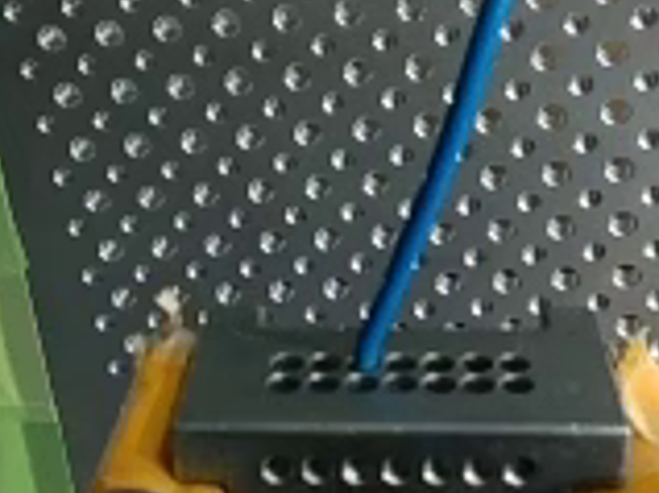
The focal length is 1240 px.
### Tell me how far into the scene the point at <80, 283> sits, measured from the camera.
It's roughly 46 cm from the lens.

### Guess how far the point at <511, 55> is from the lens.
Estimated at 39 cm.

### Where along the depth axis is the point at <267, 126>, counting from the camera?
It's roughly 41 cm from the lens.

